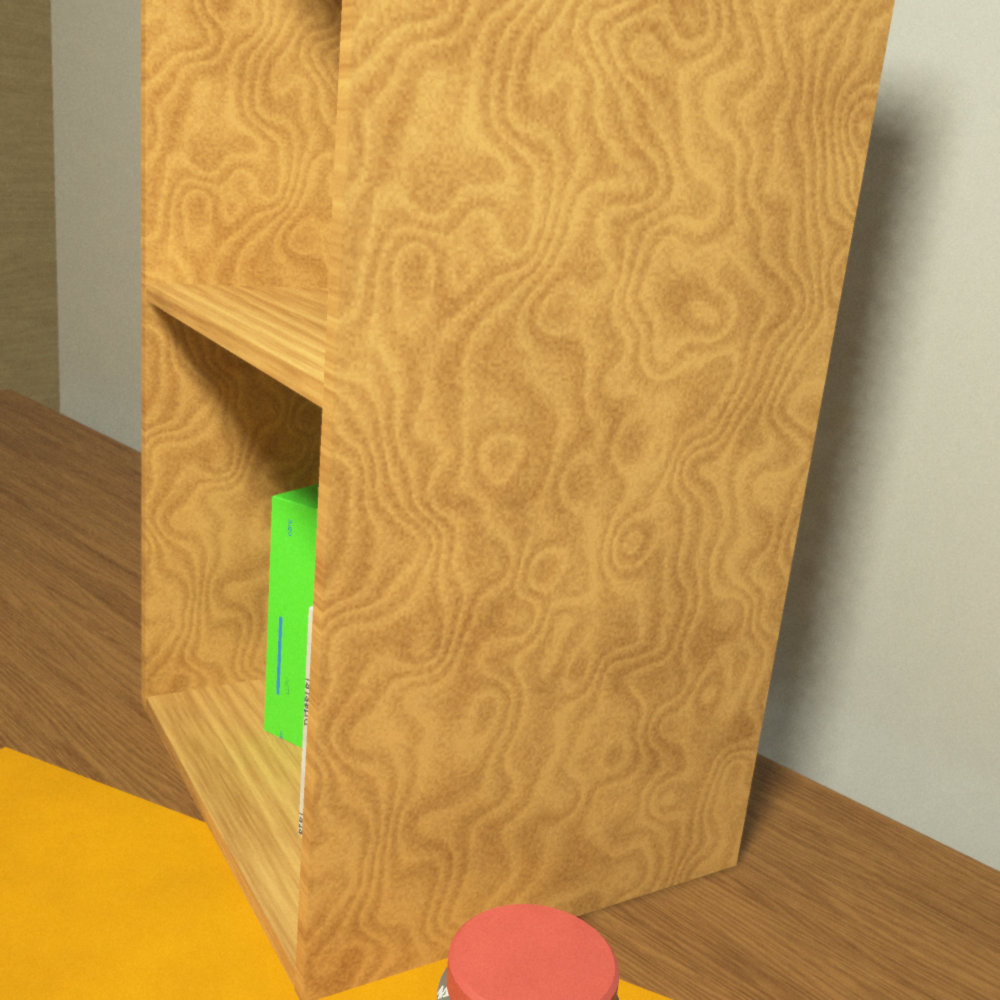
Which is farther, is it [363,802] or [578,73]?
[363,802]

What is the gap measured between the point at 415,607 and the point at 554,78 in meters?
0.23

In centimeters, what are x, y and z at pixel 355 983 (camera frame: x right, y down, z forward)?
(-7.2, 24.1, 54.6)

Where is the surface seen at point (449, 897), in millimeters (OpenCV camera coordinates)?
(-26, 204, 561)

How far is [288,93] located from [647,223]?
0.32 metres

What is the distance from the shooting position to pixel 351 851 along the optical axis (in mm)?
519

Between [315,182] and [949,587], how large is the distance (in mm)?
524

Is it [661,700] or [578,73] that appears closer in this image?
[578,73]

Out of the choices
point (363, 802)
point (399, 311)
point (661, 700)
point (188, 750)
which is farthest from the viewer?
point (188, 750)

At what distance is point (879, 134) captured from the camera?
768mm

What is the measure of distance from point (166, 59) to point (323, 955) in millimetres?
520

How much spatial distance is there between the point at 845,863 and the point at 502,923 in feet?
1.13

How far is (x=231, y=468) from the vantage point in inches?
30.14

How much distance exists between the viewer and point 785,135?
52.3cm

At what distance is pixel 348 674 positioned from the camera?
48.8 centimetres

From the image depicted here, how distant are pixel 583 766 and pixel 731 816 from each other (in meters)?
0.13

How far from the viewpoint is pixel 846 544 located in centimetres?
83.1

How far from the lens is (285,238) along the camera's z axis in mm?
736

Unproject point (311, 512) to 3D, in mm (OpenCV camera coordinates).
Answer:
(-119, 8, 689)

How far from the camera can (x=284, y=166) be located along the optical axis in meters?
0.72

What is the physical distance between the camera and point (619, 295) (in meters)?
0.50

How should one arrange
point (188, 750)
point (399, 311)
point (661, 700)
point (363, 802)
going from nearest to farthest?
point (399, 311)
point (363, 802)
point (661, 700)
point (188, 750)

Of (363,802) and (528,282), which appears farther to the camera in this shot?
(363,802)
